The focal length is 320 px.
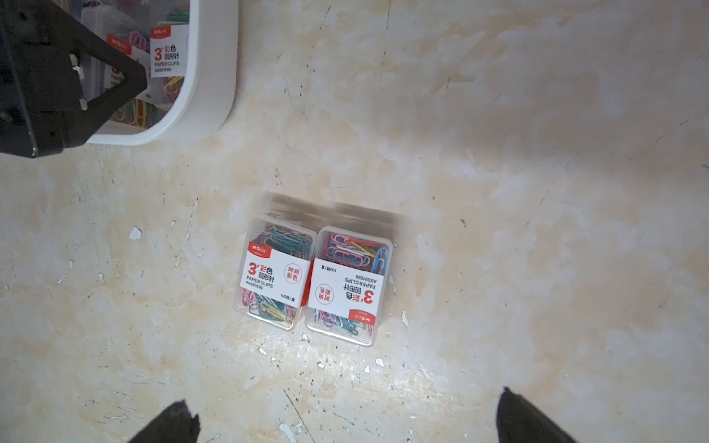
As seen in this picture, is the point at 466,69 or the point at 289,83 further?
the point at 289,83

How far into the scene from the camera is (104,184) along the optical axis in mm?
280

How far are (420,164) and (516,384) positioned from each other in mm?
155

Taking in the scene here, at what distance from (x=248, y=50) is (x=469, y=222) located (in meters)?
0.20

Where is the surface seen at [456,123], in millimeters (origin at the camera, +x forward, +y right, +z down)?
(221, 68, -61)

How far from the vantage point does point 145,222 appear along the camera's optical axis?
27.4cm

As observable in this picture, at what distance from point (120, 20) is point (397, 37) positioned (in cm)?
19.8

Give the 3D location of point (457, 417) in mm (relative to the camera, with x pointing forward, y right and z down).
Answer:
(230, 74, 132)

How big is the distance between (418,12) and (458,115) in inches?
2.74

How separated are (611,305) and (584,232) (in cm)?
4.6

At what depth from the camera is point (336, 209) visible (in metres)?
0.24

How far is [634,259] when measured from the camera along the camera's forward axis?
20.4 cm

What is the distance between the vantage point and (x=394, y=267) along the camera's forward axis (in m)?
0.23

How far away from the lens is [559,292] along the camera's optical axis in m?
0.21

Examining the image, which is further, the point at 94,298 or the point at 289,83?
the point at 94,298

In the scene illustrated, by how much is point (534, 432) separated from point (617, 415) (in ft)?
0.64

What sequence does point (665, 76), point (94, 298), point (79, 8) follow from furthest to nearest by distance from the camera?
point (94, 298), point (79, 8), point (665, 76)

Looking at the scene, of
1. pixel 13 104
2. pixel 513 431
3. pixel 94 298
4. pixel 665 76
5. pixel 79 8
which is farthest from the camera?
pixel 94 298

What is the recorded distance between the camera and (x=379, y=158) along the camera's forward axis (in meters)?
0.23

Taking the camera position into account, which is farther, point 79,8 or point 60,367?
point 60,367

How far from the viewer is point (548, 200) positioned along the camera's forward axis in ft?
0.69

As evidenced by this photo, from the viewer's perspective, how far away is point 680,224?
19.8cm

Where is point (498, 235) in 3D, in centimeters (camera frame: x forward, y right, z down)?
(21.8, 9.6, 0.9)
